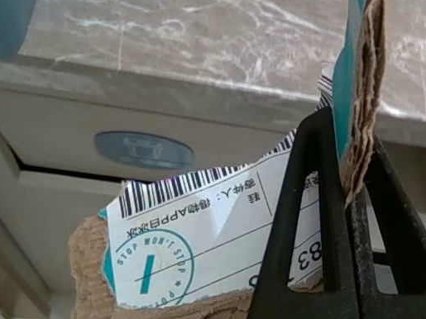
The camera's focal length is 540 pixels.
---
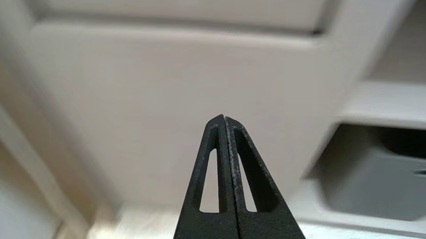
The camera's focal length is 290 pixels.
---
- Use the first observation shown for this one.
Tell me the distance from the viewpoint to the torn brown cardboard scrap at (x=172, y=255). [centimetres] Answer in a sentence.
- Looking through the camera, the torn brown cardboard scrap at (x=172, y=255) is about 13.0 cm away.
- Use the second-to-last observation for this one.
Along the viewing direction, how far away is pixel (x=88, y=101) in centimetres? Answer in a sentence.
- From the look of it, pixel (x=88, y=101) is 46.9 cm from the camera.
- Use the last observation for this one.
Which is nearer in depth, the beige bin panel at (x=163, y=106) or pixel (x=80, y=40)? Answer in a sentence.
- The nearer to the camera, of the beige bin panel at (x=163, y=106) and pixel (x=80, y=40), is pixel (x=80, y=40).
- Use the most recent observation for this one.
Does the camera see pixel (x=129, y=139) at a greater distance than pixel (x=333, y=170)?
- nope
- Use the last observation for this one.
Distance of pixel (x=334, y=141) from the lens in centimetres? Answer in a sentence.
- The camera is separated from pixel (x=334, y=141) by 64.5 cm.
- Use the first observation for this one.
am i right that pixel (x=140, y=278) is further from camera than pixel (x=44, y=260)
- nope
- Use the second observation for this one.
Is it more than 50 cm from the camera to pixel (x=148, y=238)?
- yep
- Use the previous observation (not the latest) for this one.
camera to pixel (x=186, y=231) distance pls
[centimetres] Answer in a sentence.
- The distance between the lens and pixel (x=186, y=231) is 12.9 cm.
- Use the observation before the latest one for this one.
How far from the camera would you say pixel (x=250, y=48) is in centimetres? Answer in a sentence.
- The distance between the camera and pixel (x=250, y=48) comes out to 38.1 cm.
